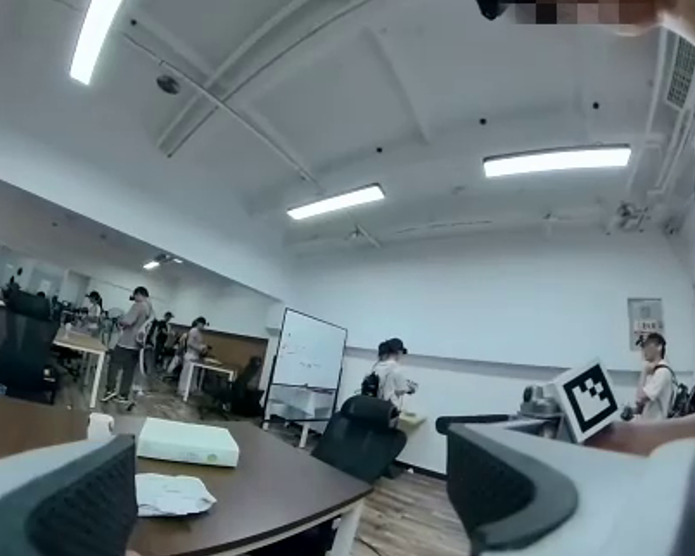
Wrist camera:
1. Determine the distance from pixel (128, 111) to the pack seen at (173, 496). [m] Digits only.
4.04
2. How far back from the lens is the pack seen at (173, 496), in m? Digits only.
0.38
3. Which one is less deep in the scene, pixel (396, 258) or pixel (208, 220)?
pixel (208, 220)
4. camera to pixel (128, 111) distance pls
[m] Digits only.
2.33
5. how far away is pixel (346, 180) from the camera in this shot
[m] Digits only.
3.16
